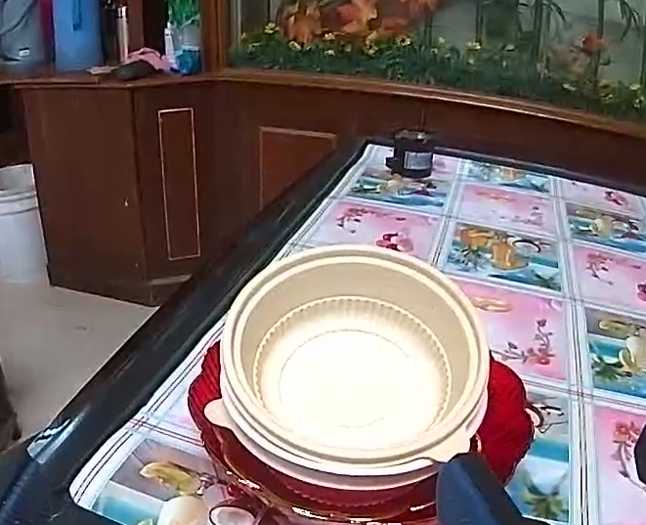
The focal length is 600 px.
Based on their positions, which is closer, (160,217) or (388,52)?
(388,52)

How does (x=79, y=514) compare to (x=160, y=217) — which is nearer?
(x=79, y=514)

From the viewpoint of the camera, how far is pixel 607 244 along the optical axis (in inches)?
26.71

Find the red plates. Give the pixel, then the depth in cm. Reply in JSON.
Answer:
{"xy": [507, 422], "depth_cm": 32.5}

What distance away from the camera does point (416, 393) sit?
335 mm

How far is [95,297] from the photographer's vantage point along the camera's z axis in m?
1.879

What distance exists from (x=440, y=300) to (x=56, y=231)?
1778 mm

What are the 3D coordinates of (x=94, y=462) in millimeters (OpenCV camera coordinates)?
(-135, 120, 328)

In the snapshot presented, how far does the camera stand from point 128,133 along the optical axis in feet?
5.293

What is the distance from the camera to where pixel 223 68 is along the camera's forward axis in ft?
5.403

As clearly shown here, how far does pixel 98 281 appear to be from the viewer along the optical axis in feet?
6.148

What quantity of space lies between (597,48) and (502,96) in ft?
1.008

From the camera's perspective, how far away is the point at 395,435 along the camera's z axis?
314 mm

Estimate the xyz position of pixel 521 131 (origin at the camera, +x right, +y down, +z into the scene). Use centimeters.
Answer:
(51.9, -34.0, 148.2)

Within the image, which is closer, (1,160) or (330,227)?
(330,227)

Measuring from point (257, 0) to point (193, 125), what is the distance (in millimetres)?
411

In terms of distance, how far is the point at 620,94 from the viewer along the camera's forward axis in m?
1.433

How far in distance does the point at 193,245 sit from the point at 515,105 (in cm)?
104.5
